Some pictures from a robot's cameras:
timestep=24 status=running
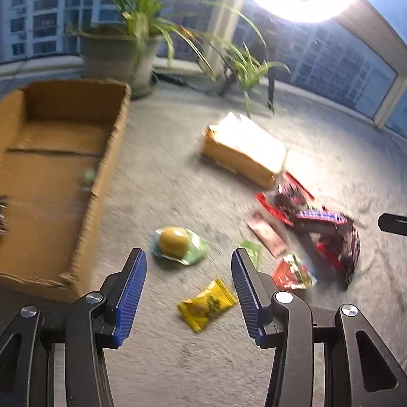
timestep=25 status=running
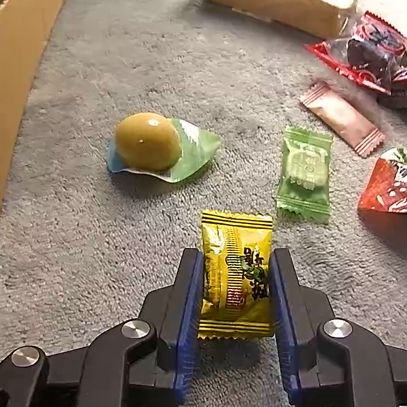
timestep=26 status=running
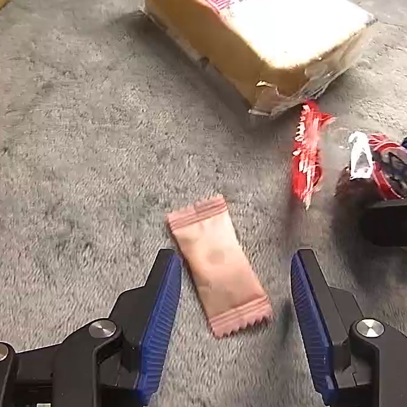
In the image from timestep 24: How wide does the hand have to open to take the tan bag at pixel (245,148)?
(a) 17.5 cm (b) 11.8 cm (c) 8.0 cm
b
